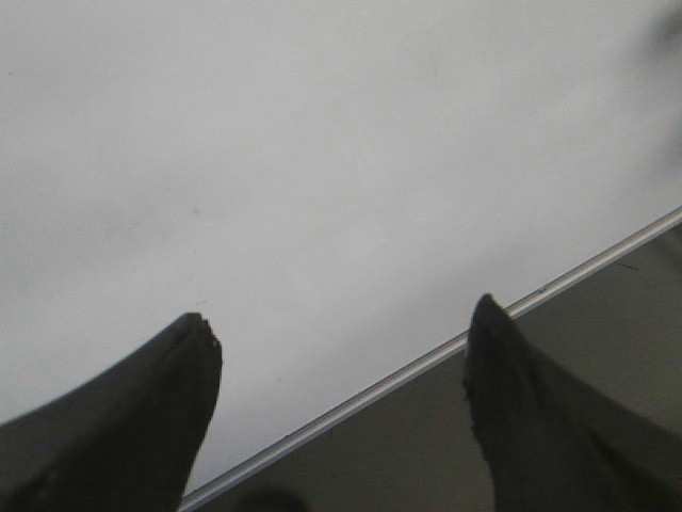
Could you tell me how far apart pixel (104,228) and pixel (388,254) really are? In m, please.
0.205 m

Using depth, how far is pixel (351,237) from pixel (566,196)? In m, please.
0.199 m

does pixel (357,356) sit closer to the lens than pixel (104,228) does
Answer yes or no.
no

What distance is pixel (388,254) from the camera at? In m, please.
0.415 m

